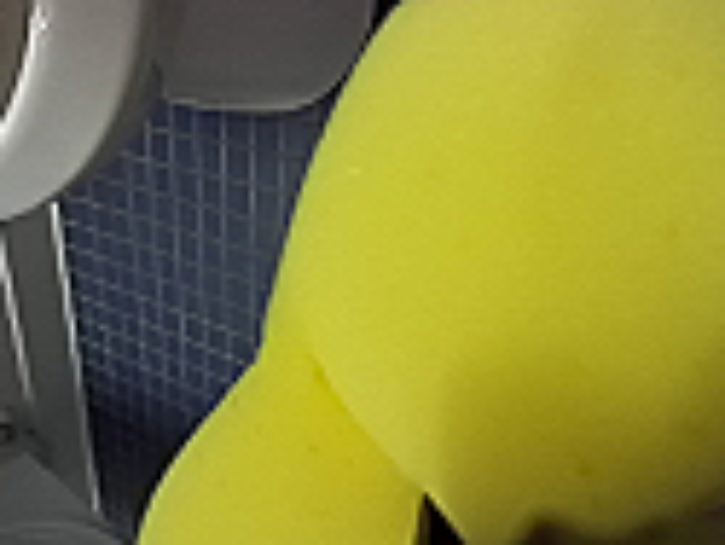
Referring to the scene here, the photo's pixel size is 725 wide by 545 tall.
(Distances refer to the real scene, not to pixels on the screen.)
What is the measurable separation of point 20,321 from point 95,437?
343 millimetres

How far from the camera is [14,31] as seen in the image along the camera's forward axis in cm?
24.8

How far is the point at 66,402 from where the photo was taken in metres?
1.116

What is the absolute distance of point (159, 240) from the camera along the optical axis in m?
0.880

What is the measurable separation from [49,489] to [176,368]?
0.331 meters

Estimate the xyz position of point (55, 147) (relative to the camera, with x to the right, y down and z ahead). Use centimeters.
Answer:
(-17.8, -7.3, 30.3)

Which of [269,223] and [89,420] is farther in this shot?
[89,420]

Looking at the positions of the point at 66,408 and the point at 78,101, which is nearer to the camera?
the point at 78,101

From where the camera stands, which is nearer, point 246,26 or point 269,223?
point 246,26

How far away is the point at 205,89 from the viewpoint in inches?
20.54

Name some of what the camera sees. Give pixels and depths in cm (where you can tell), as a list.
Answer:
- toilet [14,101]: 27.1 cm
- yellow sponge [594,263]

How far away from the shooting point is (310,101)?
2.135ft

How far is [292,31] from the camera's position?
51.5 cm

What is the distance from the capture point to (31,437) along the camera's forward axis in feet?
3.473

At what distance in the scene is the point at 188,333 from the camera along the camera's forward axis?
0.915 m

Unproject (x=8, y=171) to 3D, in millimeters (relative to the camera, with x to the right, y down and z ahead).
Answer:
(-209, -60, 309)

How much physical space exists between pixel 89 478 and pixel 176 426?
38.9 cm

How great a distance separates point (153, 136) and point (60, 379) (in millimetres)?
602
